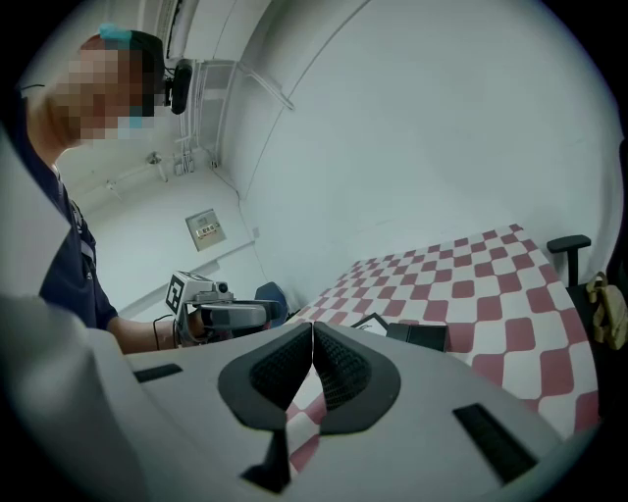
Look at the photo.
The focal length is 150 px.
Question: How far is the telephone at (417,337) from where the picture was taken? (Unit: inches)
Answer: 8.3 in from the camera.

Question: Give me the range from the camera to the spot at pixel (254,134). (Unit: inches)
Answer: I'd say 51.2 in.

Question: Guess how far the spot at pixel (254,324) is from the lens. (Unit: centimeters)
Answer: Somewhere near 17.2 cm.

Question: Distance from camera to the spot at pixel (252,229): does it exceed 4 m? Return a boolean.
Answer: false

